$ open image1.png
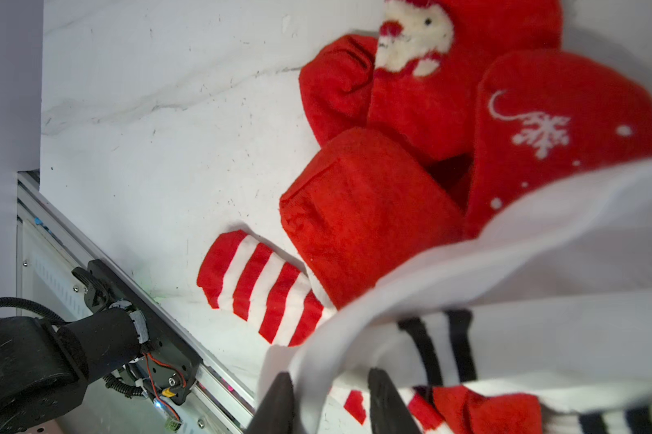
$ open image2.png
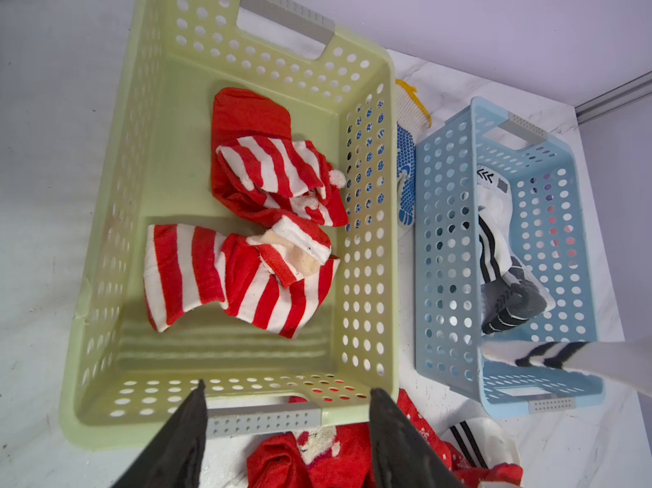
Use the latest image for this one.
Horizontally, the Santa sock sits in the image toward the left.
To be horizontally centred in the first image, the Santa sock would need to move left.
